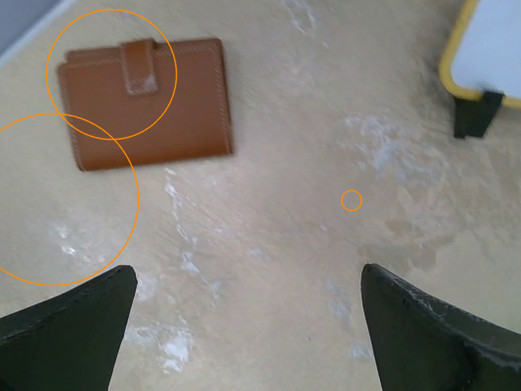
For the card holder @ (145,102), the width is 106 millimetres.
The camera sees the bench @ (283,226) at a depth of 276 millimetres.
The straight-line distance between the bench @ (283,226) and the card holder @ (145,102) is 124 millimetres.
